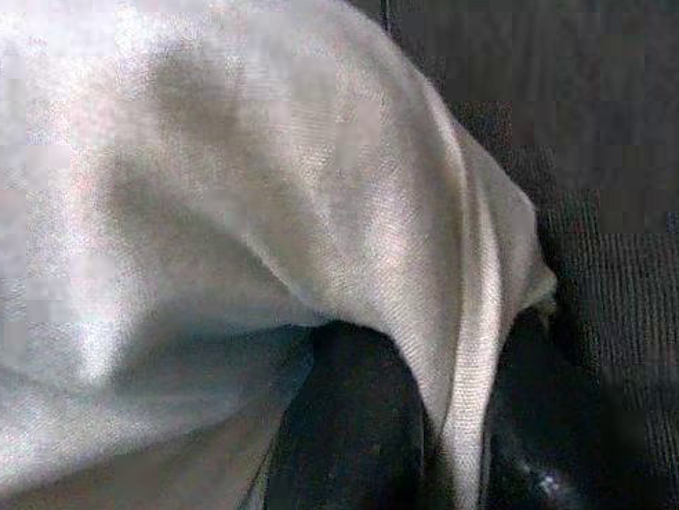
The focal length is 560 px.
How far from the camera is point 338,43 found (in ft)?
0.212

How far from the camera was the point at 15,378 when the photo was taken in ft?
0.223

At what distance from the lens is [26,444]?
0.069 meters

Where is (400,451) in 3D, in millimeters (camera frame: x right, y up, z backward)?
(7, -21, -61)

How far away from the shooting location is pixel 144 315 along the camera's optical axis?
0.203 ft

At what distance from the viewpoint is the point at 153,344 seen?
65 millimetres

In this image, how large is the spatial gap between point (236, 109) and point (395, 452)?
0.135ft

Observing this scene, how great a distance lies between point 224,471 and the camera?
8.2cm

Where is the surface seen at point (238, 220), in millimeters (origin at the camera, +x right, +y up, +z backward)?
(-11, 4, -63)

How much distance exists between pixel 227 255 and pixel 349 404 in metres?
0.022

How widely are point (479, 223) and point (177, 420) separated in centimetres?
4.6

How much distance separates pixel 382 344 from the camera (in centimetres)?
6.8

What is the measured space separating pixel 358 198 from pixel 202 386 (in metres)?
0.031

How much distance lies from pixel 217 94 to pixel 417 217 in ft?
0.086

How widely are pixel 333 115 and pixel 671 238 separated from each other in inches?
2.22

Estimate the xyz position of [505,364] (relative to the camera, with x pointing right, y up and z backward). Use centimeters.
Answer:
(2.0, -1.3, -6.5)

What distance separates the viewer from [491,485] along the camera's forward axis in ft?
0.201

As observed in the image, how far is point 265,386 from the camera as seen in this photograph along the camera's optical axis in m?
0.077
